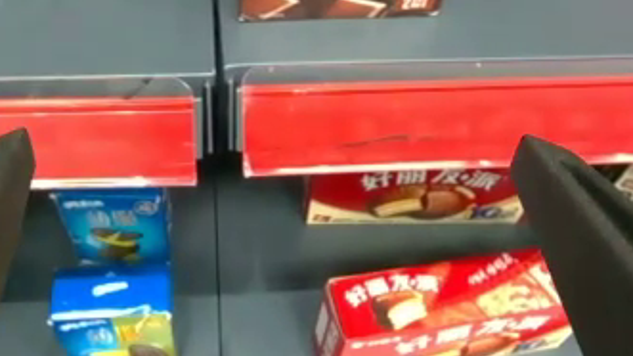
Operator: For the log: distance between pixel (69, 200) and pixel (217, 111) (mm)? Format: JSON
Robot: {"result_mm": 320}
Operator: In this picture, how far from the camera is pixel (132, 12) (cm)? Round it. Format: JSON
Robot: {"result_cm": 27}
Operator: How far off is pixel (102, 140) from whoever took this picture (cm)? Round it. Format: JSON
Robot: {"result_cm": 25}
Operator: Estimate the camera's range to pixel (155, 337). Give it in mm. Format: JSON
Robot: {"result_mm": 527}
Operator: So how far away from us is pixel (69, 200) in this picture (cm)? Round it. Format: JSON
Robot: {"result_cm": 53}
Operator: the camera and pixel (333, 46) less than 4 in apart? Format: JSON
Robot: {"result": false}
